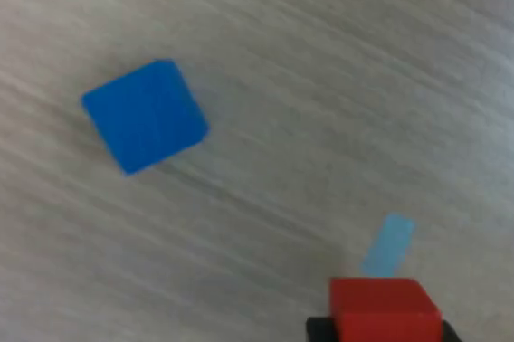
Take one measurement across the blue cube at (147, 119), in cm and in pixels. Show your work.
Real size ≈ 2.5 cm
Edges: (126, 75), (165, 157)
Size in the image = √((165 − 126)² + (157 − 75)²) = 91 px
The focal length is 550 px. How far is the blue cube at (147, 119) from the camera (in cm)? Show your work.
Distance = focal length × real size ÷ size in the image = 550 × 2.5 ÷ 91 = 15.1 cm
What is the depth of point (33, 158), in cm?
18.2
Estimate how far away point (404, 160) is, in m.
0.182
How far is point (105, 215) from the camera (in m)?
0.186
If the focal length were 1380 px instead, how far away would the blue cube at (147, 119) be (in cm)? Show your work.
Distance = focal length × real size ÷ size in the image = 1380 × 2.5 ÷ 91 = 37.9 cm
